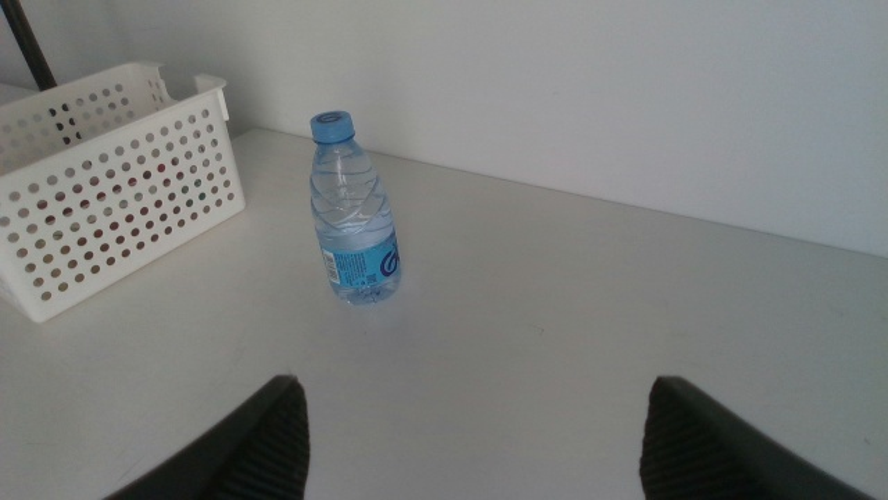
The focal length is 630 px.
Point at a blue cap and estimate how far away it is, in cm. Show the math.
Pixel: (330, 124)
Opposite edges: (311, 127), (353, 127)
Size in the image = 353 - 311 = 42 px
True size ≈ 3.1 cm
Distance = focal length * true size / size in the image = 630 * 3.1 / 42 = 46.5 cm
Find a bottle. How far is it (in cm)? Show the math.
Pixel: (350, 199)
Opposite edges: (331, 111), (369, 302)
Size in the image = sqrt((369 - 331)^2 + (302 - 111)^2) = 195 px
True size ≈ 16.3 cm
Distance = focal length * true size / size in the image = 630 * 16.3 / 195 = 52.7 cm
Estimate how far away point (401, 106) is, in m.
0.739
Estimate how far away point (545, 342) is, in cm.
48.5
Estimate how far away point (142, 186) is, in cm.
59.9
